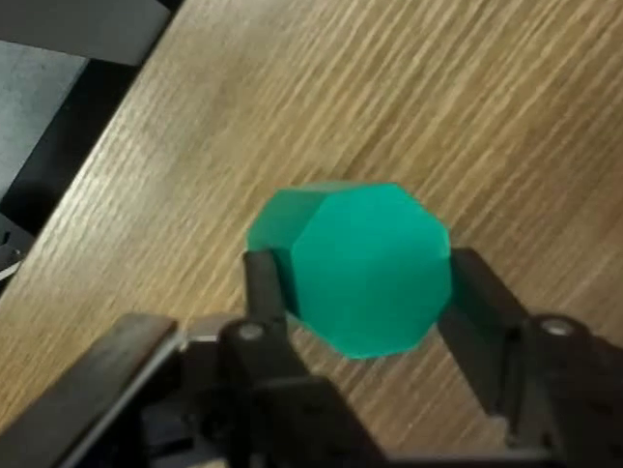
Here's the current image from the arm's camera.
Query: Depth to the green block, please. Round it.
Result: 6 inches
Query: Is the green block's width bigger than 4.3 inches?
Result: No
